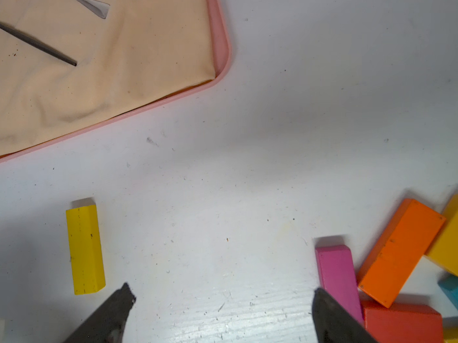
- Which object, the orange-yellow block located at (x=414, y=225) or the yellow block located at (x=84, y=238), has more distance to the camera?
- Looks like the yellow block.
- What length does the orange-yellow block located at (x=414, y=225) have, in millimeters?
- 88 mm end to end.
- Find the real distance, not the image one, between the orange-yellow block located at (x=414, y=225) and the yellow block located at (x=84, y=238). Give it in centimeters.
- Just about 32.8 cm.
